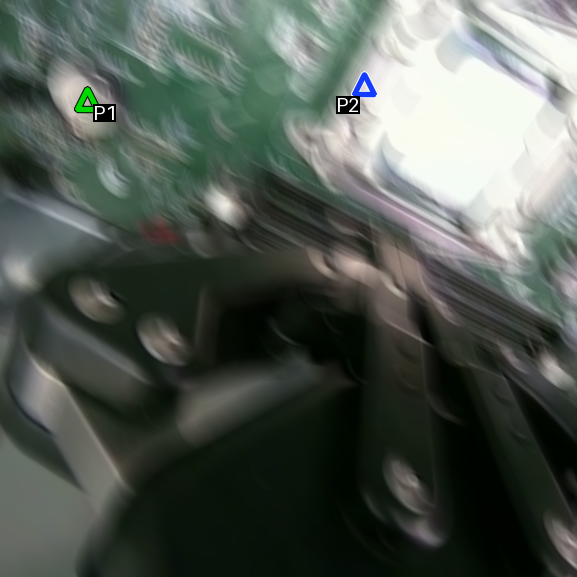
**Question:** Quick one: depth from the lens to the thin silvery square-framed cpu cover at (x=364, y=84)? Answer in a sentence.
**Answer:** By my estimate, the thin silvery square-framed cpu cover at (x=364, y=84) is 148 mm from the camera.

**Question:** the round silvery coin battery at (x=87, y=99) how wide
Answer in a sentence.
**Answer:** The estimated width of the round silvery coin battery at (x=87, y=99) is 23 mm.

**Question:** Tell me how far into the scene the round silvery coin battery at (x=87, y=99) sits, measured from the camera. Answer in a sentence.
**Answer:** The depth of the round silvery coin battery at (x=87, y=99) is 150 mm.

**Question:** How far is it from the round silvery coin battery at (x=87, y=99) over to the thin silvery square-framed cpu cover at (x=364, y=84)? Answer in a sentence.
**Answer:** Going straight from the round silvery coin battery at (x=87, y=99) to the thin silvery square-framed cpu cover at (x=364, y=84) covers 88 mm.

